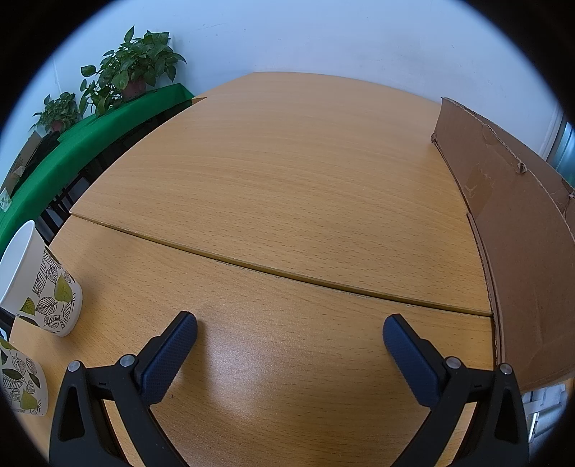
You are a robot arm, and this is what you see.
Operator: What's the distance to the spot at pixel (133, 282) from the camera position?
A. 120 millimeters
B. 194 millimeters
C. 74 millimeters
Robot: A
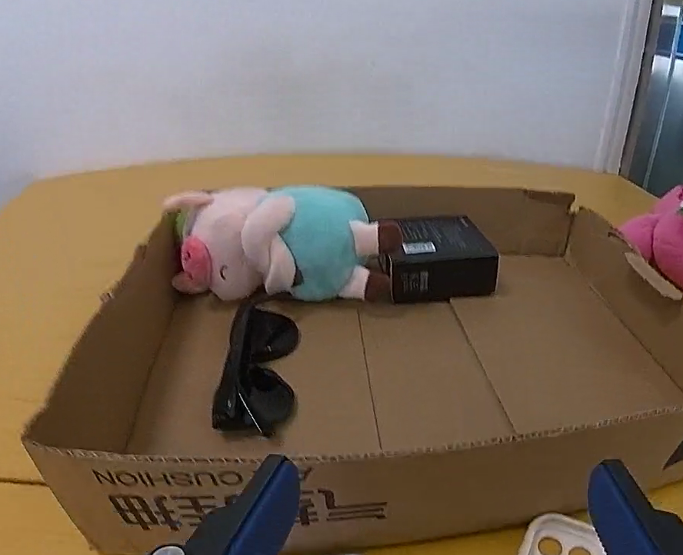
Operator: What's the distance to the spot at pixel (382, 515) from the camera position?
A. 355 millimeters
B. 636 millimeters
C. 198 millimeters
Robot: C
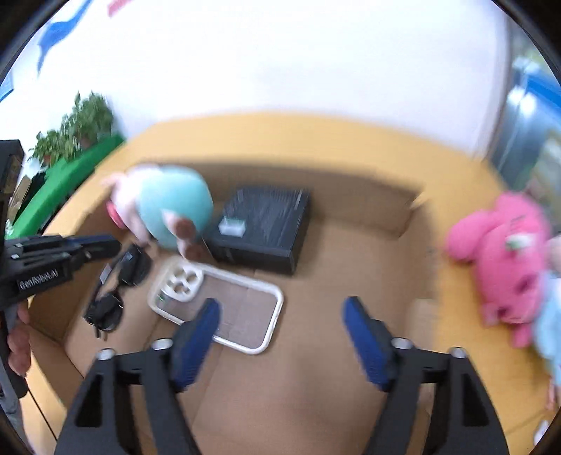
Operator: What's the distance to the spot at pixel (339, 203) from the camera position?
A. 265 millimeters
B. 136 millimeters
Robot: A
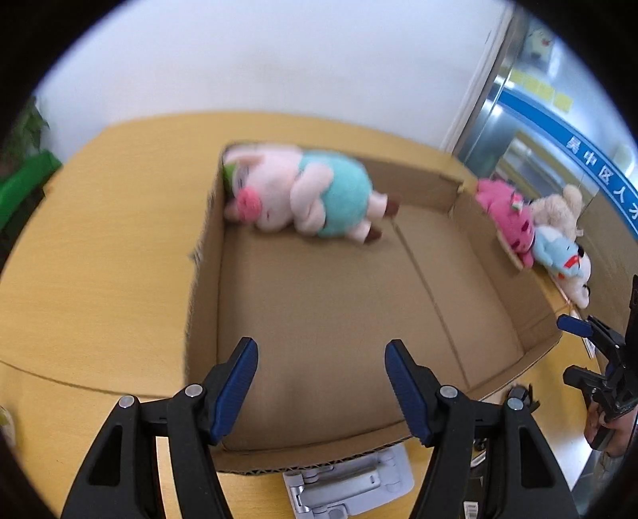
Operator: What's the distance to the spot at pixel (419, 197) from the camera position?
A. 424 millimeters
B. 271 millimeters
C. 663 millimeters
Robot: A
